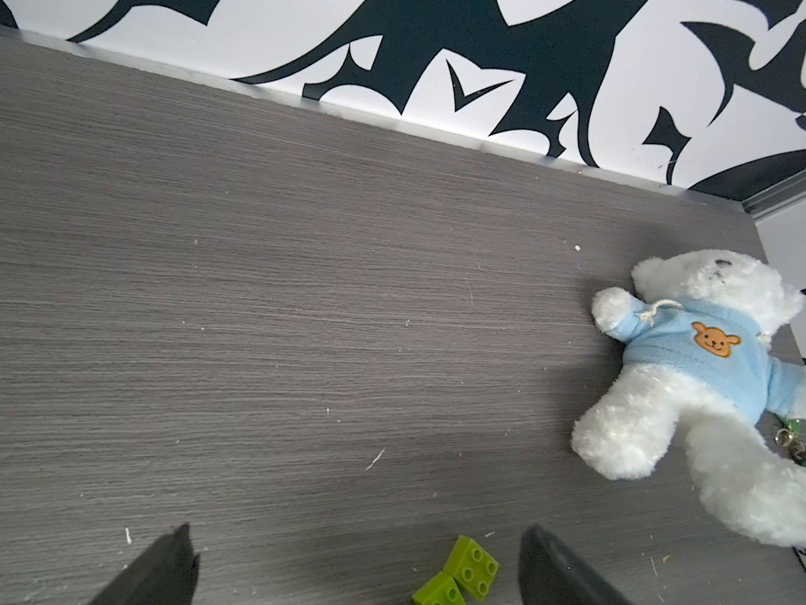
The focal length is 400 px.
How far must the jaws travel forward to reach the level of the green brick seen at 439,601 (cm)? The axial distance from the jaws to the green brick seen at 439,601 is 11.9 cm.
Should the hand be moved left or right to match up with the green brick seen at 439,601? The green brick seen at 439,601 lies to the gripper's right.
